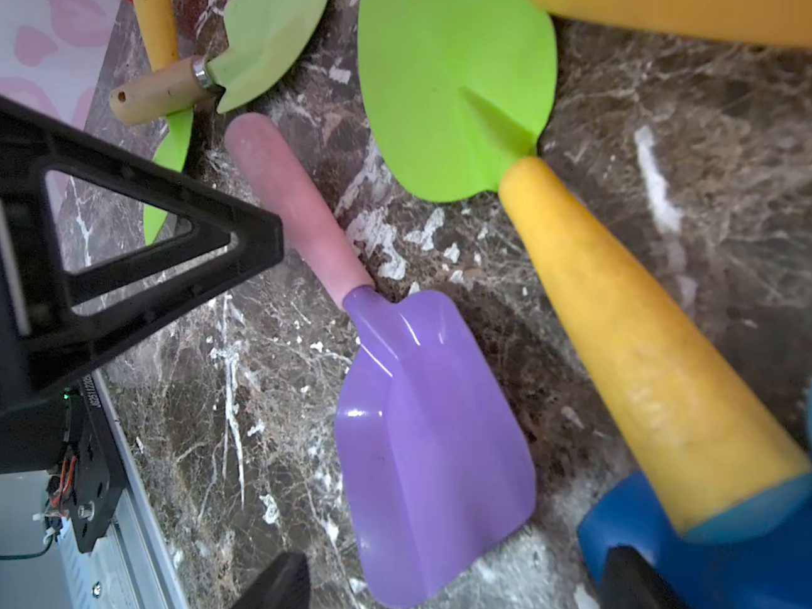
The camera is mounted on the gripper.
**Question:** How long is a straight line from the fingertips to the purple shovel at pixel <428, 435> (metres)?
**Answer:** 0.042 metres

